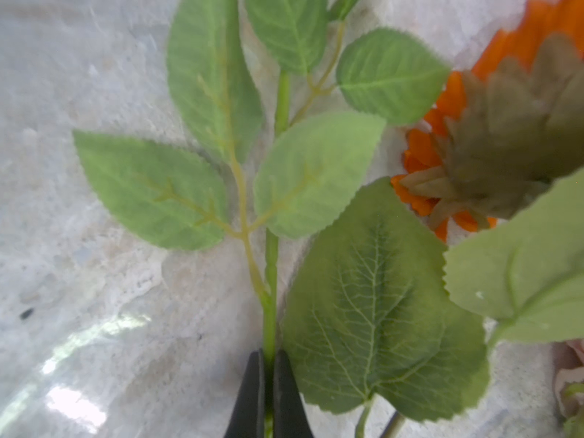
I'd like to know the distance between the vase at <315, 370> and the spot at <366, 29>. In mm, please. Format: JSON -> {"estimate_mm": null}
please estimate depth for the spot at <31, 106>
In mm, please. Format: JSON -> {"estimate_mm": 73}
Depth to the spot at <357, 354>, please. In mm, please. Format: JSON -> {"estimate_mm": 98}
